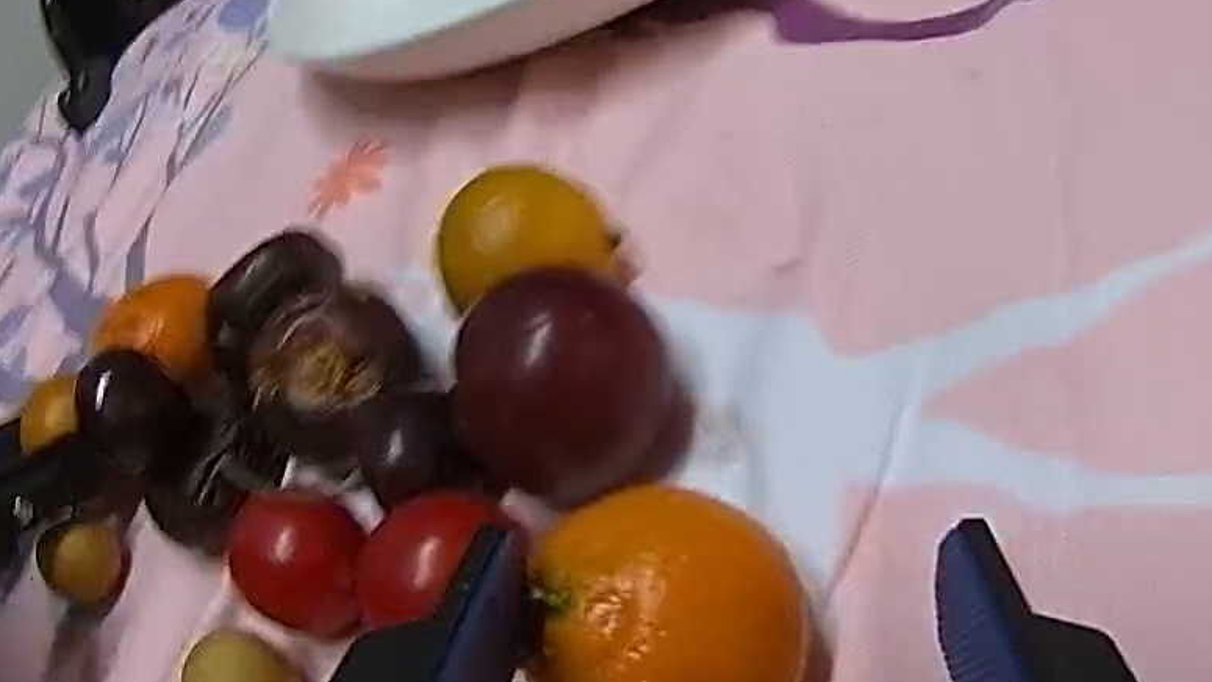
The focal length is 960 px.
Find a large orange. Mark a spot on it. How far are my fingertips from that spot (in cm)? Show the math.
Where the fingertips would meet: pixel (741, 565), depth: about 12.9 cm
Large orange: pixel (670, 629), depth: about 11.1 cm
Ahead = object depth - fingertip depth = 11.1 - 12.9 = -1.8 cm
Right of the fingertips: about -0.9 cm
Down from the fingertips: about 0.3 cm
Total distance = sqrt(ahead^2 + right^2 + down^2) = sqrt((-1.8)^2 + (-0.9)^2 + 0.3^2) = 2.0 cm
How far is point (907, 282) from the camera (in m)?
0.173
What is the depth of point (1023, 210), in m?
0.172
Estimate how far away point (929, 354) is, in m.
0.161
